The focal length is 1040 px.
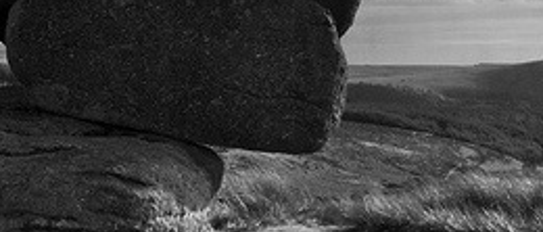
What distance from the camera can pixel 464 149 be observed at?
2109 inches

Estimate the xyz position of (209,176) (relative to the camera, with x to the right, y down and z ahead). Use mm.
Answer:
(-721, 703, 12178)

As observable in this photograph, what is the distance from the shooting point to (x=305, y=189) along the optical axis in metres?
29.7

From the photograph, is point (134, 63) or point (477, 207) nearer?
point (134, 63)

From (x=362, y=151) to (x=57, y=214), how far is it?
3398 cm

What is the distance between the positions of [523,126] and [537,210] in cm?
4376

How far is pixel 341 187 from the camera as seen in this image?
32.4 metres

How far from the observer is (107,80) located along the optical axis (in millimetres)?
11997

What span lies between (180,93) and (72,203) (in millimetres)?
2323

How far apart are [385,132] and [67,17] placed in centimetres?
3993

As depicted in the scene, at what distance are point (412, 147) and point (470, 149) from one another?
6197 mm

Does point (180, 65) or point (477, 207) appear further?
point (477, 207)

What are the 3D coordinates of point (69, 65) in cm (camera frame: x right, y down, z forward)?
(-235, -58, 1206)

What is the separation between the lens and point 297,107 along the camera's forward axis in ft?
39.6

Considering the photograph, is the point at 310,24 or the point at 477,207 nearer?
the point at 310,24

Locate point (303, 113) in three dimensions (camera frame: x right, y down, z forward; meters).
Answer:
(0.37, -0.03, 12.10)

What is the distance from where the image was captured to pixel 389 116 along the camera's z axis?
184 feet

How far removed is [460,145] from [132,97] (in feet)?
145

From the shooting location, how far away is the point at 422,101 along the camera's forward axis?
225 ft

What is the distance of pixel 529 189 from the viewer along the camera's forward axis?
74.7 ft

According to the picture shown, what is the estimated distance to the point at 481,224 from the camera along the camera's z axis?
20.6m
